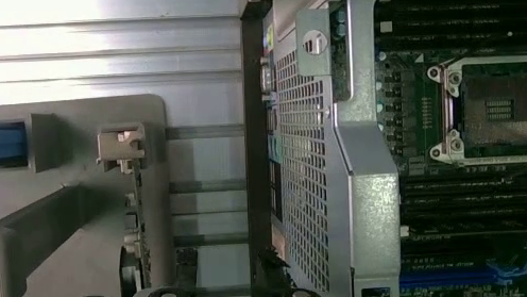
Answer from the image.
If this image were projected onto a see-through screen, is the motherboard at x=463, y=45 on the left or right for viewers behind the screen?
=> left
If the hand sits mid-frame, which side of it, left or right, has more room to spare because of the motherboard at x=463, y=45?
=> left
